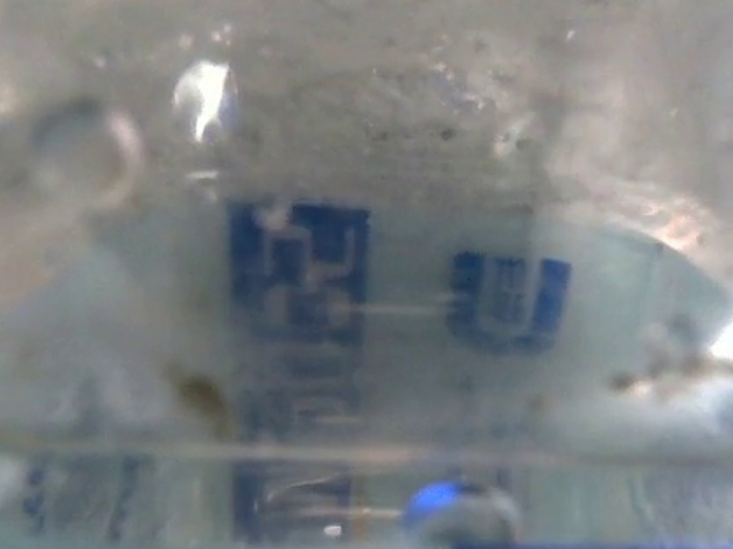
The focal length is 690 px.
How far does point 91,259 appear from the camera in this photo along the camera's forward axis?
0.273 ft

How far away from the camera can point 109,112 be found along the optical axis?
0.076 meters

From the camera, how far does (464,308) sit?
0.081 m

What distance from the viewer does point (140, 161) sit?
0.078m

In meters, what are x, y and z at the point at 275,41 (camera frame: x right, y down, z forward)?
(-0.010, -0.025, 0.074)

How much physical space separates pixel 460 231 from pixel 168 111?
0.035 metres

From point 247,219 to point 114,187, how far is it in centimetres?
1.6

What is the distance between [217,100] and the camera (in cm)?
7.6

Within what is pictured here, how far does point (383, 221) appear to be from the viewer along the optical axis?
3.17 inches

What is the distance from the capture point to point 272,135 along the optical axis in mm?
78

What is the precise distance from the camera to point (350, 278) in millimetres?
82

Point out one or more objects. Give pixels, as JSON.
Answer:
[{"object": "clear blue-labelled bottle", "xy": [369, 434]}]

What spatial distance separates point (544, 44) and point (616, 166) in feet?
0.053

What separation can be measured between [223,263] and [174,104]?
1.9 cm

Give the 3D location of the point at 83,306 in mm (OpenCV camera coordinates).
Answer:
(-35, 4, 85)
